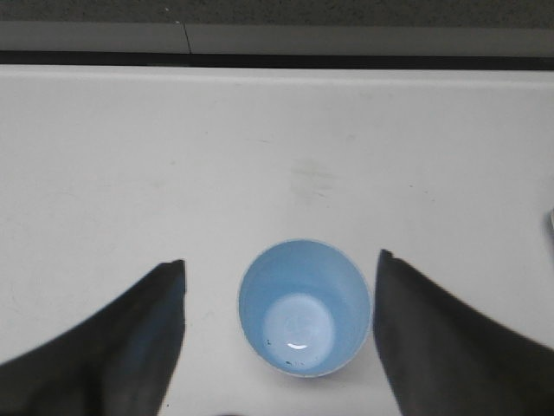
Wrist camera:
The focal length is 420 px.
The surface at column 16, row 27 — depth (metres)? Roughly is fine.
0.40 metres.

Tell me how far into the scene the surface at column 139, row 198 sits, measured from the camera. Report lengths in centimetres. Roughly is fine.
36 centimetres.

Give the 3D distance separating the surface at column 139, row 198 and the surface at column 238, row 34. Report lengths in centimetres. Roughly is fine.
18 centimetres.

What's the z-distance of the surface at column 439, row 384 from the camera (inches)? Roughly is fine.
3 inches.

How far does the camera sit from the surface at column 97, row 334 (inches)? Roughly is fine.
3 inches.

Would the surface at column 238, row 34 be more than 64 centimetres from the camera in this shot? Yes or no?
No.

